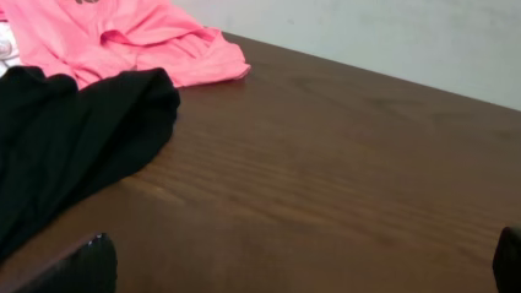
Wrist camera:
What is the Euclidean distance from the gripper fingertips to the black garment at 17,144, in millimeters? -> 238 mm.
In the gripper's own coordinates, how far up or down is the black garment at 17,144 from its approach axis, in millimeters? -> 59 mm down.
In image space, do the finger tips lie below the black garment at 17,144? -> Yes.
